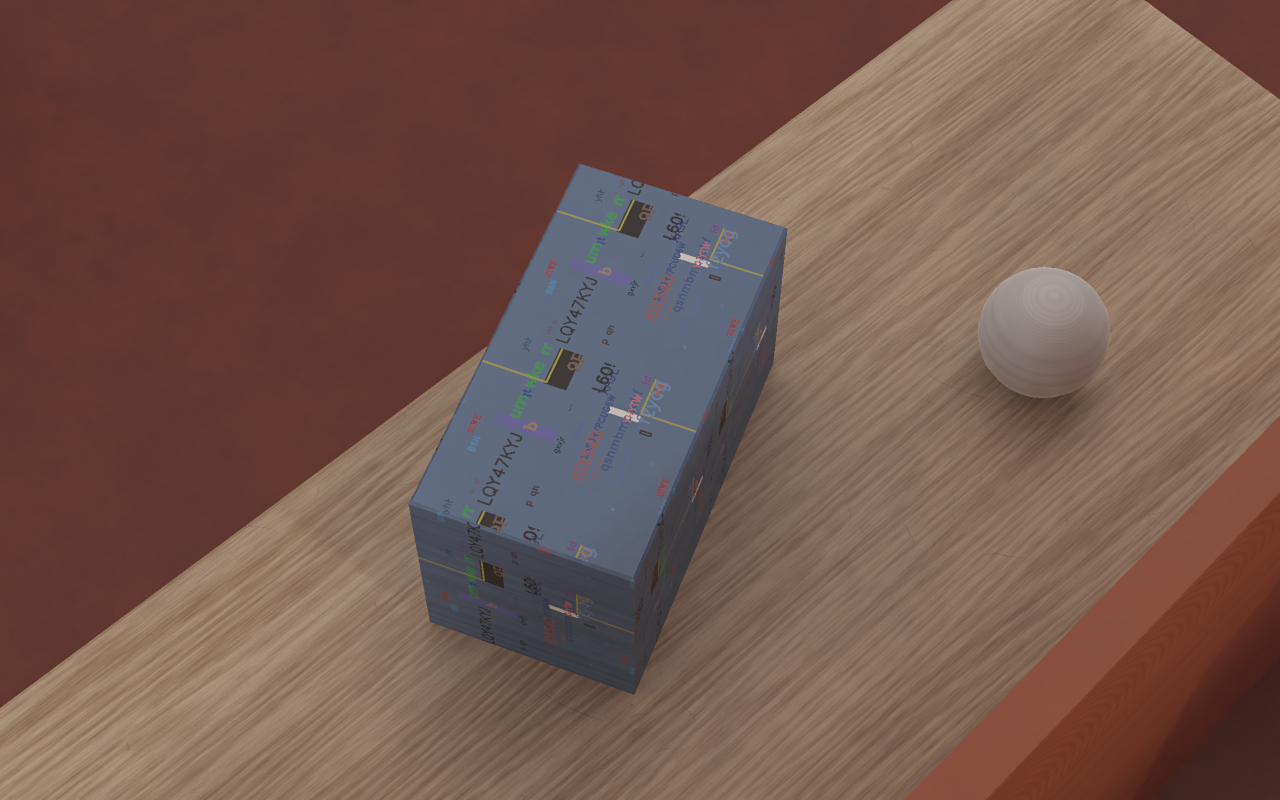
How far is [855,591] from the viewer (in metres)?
0.640

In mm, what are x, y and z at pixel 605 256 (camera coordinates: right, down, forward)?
(-10, -40, 613)

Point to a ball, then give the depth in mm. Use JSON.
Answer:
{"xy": [1044, 332], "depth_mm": 644}

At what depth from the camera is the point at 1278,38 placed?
1.780 m

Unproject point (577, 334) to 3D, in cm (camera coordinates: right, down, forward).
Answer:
(-1.7, -1.8, 60.0)

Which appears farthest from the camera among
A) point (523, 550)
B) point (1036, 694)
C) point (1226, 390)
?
point (1226, 390)

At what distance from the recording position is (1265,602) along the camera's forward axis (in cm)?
50.7

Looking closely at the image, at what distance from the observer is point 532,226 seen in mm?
1678

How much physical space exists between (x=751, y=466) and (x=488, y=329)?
98.1cm

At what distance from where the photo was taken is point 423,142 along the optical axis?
1.721m

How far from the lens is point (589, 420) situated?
585 mm

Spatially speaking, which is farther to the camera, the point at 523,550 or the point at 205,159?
the point at 205,159

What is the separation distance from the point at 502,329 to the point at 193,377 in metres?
1.047

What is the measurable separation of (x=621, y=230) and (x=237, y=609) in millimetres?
158

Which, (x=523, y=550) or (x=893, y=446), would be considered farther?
(x=893, y=446)

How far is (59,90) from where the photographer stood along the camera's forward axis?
1.747 meters

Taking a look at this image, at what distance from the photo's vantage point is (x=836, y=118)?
733 millimetres

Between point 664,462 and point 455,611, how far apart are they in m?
0.085
